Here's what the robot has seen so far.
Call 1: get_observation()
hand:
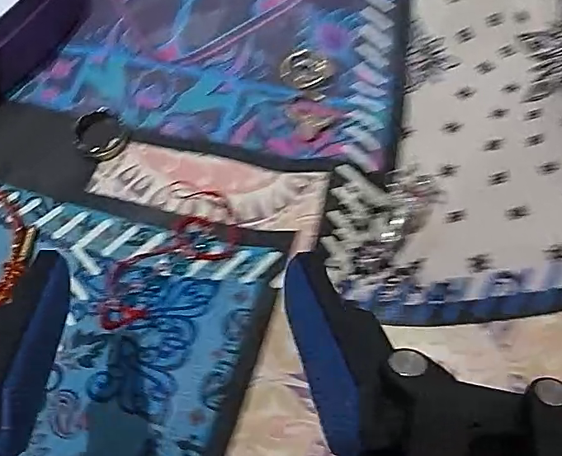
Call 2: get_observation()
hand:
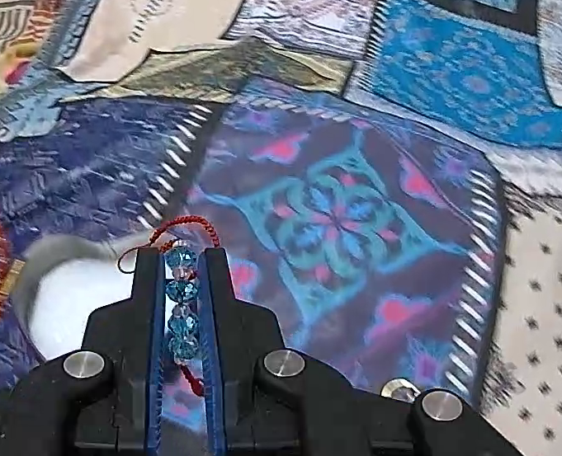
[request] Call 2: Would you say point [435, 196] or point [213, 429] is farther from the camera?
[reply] Point [435, 196]
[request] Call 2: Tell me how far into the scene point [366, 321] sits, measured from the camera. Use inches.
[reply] 10.7 inches
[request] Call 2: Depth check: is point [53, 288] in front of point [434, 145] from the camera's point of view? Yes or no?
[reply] Yes
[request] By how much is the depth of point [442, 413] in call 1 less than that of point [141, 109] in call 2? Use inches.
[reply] 11.2 inches
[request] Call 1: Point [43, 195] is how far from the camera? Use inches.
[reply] 7.0 inches
